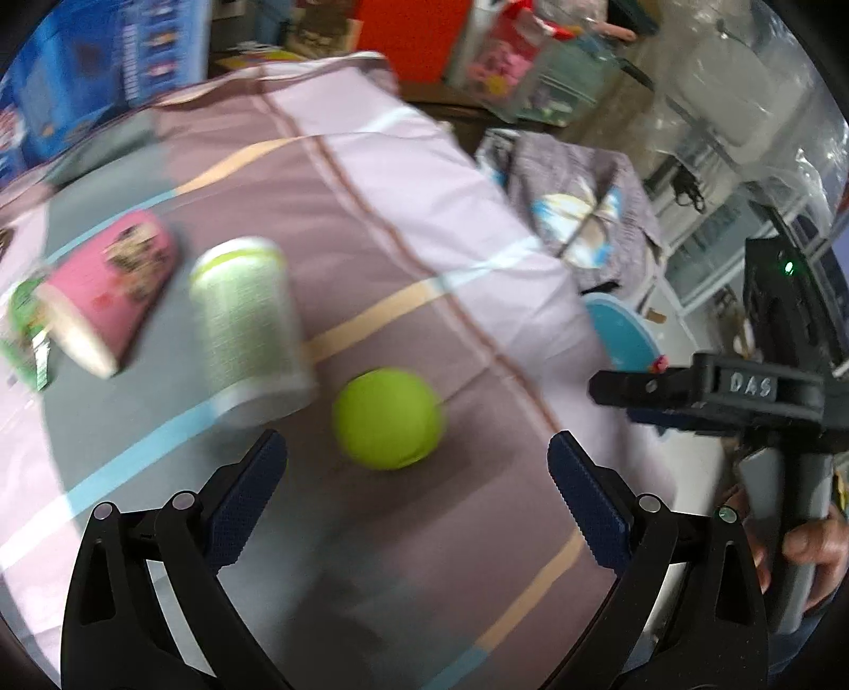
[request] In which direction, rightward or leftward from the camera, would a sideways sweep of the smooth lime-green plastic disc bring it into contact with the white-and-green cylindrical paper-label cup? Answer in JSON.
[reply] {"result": "leftward"}
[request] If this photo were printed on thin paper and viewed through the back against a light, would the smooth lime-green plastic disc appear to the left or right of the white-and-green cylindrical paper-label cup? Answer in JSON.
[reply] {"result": "left"}
